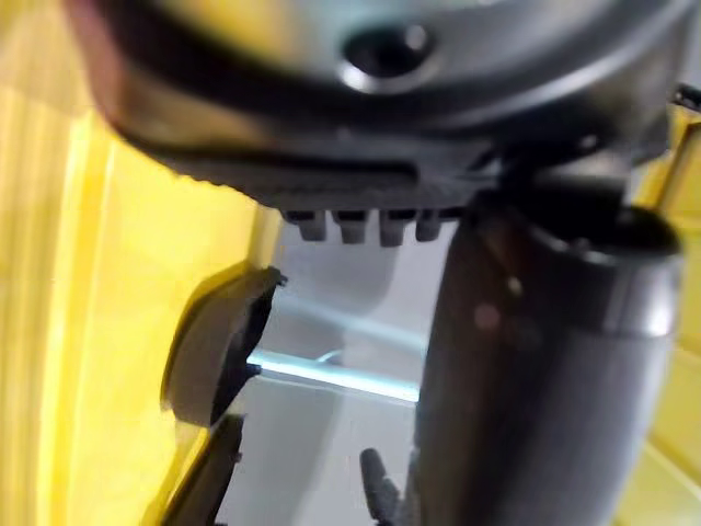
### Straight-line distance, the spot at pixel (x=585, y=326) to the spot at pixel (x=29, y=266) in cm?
18.4

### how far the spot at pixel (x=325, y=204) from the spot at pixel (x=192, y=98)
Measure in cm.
3.6

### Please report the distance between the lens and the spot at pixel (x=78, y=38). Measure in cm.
4.3

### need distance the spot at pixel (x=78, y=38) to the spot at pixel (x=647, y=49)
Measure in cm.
7.3

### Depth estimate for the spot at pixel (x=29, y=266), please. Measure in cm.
12.8

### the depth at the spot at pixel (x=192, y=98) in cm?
4.4

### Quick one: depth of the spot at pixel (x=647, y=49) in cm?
4.0

